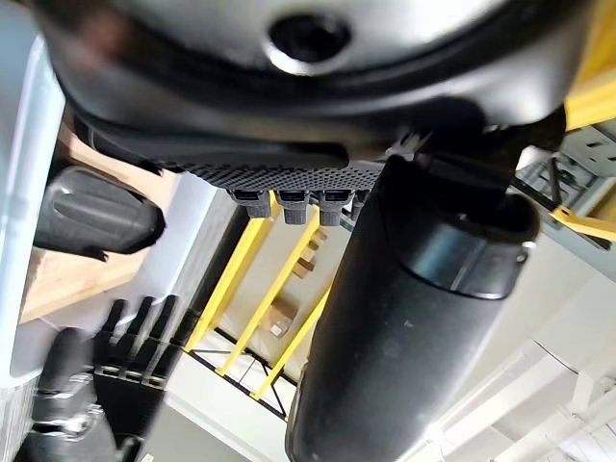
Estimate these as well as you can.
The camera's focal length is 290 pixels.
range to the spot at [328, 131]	5.4cm
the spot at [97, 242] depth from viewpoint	50.5cm
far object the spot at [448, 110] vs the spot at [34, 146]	The spot at [34, 146]
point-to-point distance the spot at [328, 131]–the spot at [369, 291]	3.4cm
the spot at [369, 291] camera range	6.4cm
